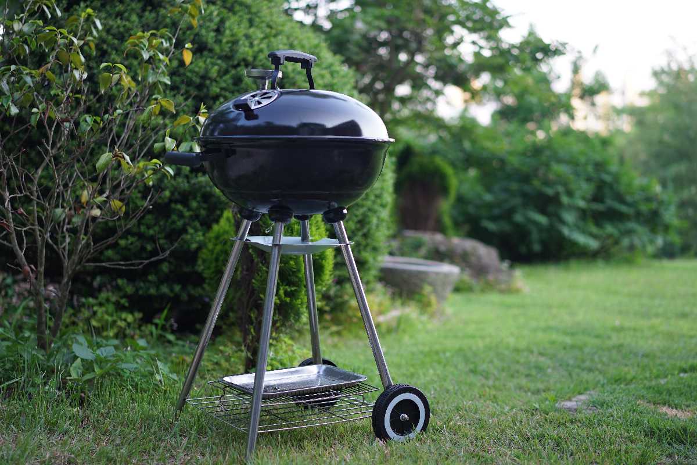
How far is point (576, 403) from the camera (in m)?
3.375
